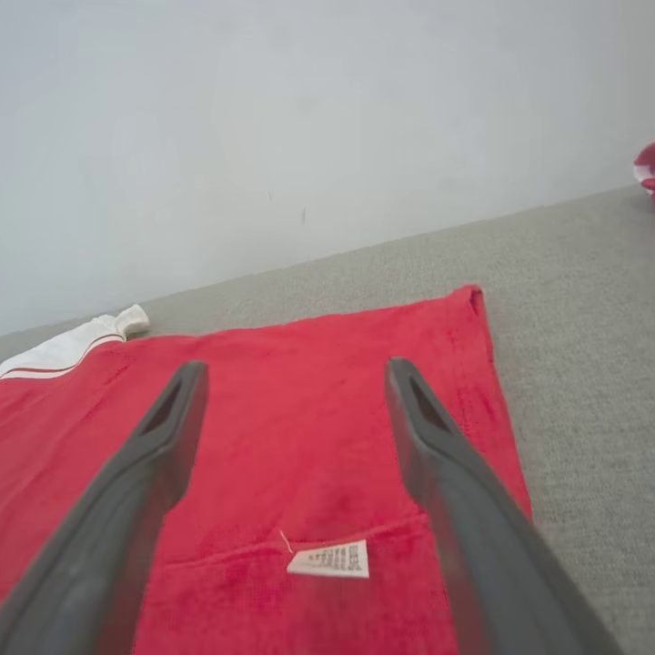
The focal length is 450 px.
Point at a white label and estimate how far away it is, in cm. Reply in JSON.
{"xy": [337, 560], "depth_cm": 16.9}
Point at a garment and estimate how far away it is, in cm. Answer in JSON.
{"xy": [297, 474], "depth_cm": 20.9}
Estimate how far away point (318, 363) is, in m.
0.276
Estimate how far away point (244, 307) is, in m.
0.385
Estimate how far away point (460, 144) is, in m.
0.526
